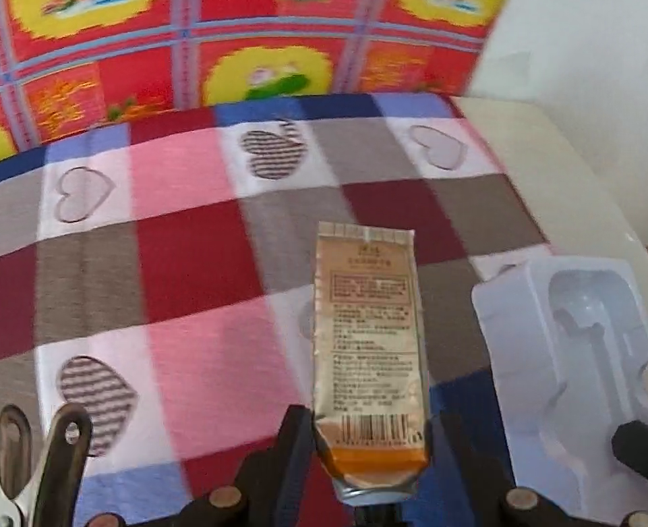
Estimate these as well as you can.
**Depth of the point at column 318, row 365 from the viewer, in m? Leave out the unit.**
0.122

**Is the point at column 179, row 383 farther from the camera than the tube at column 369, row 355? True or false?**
true

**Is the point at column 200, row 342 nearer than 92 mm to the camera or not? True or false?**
false

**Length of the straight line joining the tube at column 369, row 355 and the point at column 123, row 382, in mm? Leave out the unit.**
152

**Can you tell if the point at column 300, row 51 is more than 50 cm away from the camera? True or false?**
false

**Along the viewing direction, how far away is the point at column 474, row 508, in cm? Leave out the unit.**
7.1

